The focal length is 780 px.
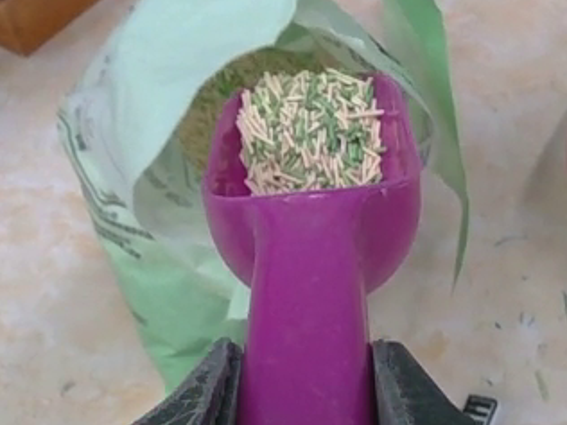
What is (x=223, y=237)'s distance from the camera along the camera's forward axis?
0.190 metres

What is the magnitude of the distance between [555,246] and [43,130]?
13.97 inches

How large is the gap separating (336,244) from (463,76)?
40.3 centimetres

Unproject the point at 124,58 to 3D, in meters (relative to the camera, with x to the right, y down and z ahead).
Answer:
(-0.056, -0.054, 0.281)

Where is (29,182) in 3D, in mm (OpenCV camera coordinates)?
(-168, -20, 529)

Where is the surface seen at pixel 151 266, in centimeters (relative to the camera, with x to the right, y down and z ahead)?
(-6.0, 2.5, 36.2)

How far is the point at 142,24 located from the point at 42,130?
29.5 centimetres

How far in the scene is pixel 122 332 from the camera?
443 millimetres

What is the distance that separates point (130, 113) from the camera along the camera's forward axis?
26.5 cm

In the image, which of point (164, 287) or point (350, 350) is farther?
point (164, 287)

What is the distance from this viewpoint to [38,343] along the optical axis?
1.467ft

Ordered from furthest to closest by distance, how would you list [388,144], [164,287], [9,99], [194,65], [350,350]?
[9,99], [164,287], [194,65], [388,144], [350,350]

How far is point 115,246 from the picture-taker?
0.368 meters

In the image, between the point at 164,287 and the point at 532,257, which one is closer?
the point at 164,287

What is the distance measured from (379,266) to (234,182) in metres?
0.057

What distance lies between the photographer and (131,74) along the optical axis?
0.274 meters

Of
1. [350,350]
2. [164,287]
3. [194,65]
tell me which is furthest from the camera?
[164,287]

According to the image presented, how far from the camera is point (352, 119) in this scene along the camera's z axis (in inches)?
9.29

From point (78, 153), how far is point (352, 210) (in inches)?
8.82

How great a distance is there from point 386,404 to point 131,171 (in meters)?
0.165

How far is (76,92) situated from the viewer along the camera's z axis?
379mm

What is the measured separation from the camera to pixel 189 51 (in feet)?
0.882

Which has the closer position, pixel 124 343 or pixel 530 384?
pixel 530 384
